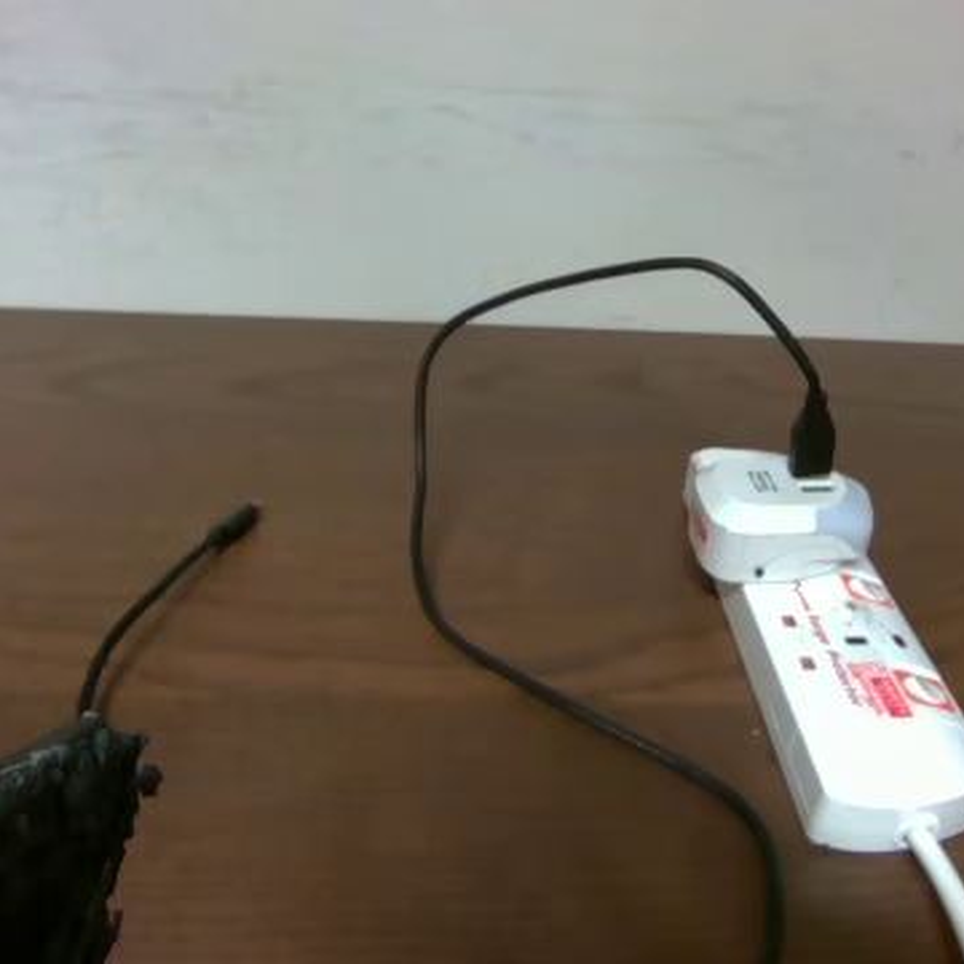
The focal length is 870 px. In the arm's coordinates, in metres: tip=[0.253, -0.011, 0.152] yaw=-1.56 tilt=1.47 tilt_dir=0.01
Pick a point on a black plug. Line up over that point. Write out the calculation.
Black plug: at (815, 432)
Going straight down, the gripper lands: below the picture
Offset right in the picture ≈ 0.108 m
Offset up in the picture ≈ 0.242 m
Picture right, in the arm's axes = (cos(yaw), sin(yaw)) = (cos(-1.56), sin(-1.56)) = (0.011, -1.000)
Picture up, in the arm's axes = (-sin(yaw), cos(yaw)) = (1.000, 0.011)
Move = offset right · picture right + offset up · picture up = 0.108 · (0.011, -1.000) + 0.242 · (1.000, 0.011) = (0.243, -0.105) m
New position = tip + move = (0.253, -0.011) + (0.243, -0.105) = (0.496, -0.116) m
Length of the move = √(0.243² + (-0.105)²) = 0.265 m
Lined up before the move (within 0.02 m)? 0.265 ≥ 0.02, so no
